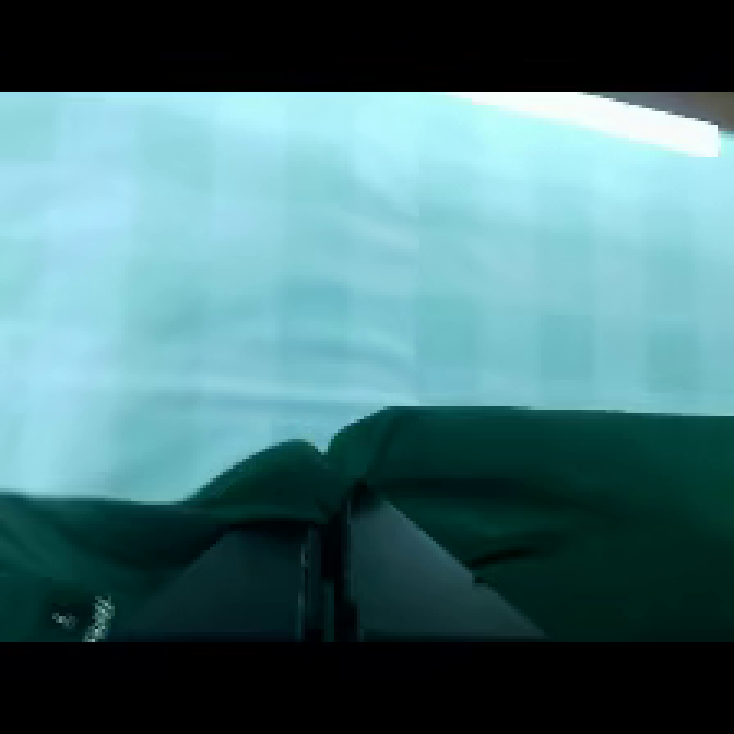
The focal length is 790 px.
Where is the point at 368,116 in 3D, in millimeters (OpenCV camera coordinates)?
(15, -148, 443)

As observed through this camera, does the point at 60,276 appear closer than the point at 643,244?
Yes

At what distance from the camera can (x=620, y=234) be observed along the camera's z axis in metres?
0.487

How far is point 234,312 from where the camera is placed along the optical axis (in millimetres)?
404

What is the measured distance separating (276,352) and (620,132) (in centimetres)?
26.8

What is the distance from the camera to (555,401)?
0.456m

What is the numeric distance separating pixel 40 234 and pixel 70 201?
0.022 m

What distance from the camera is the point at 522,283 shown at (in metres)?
0.460

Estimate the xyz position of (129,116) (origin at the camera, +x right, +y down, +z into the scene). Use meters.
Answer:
(-0.108, -0.135, 0.401)

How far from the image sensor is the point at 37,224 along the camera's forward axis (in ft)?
1.245

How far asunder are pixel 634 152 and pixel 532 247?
102mm

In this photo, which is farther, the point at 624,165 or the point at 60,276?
the point at 624,165

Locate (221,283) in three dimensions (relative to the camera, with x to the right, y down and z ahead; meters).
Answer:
(-0.062, -0.050, 0.405)

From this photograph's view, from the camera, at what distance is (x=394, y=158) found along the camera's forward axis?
0.445 meters

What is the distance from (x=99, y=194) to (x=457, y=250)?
0.196 m

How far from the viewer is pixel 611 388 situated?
1.538 ft

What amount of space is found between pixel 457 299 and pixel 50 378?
0.722ft

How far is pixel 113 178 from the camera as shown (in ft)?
1.293

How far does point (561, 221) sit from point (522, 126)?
6.2 cm

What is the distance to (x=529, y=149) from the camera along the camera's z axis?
473 mm
